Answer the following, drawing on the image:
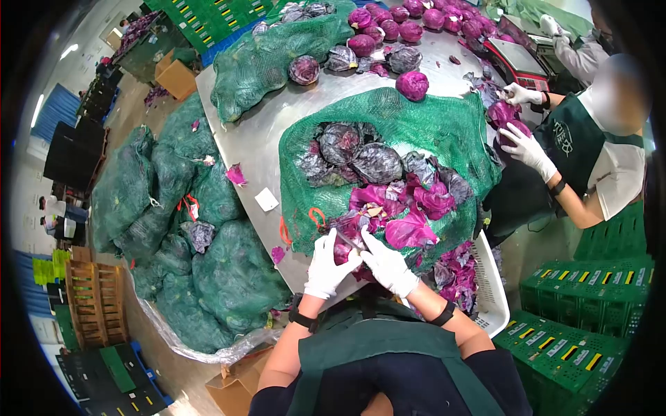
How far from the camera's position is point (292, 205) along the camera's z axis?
534mm

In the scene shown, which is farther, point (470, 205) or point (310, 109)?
point (310, 109)

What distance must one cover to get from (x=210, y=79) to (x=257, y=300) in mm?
1110

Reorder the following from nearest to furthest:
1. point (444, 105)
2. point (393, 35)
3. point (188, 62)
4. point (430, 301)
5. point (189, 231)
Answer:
point (430, 301) → point (444, 105) → point (393, 35) → point (189, 231) → point (188, 62)

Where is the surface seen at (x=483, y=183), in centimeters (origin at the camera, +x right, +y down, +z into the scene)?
(44.3, -6.4, 52.4)

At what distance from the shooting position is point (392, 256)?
42.5 centimetres

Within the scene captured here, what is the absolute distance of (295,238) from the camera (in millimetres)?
528

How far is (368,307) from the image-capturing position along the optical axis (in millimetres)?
527

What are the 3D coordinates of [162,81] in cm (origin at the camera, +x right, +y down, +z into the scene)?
(-219.1, -156.8, 166.4)

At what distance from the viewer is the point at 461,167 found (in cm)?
54.4

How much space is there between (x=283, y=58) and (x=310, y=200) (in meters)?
0.534

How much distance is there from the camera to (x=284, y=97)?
70.3 cm

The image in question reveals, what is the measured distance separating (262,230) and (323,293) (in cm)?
28.6

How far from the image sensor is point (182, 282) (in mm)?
863

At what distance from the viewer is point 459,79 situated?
24.04 inches

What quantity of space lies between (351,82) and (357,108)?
23.2cm

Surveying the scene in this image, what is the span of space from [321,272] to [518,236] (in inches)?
59.03

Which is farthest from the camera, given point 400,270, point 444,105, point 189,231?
point 189,231

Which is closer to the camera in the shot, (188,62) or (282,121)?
(282,121)

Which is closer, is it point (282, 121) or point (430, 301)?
point (430, 301)

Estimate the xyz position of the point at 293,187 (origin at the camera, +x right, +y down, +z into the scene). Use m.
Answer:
(-0.104, -0.042, 0.511)

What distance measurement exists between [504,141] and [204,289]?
4.366 ft

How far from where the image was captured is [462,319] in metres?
0.315
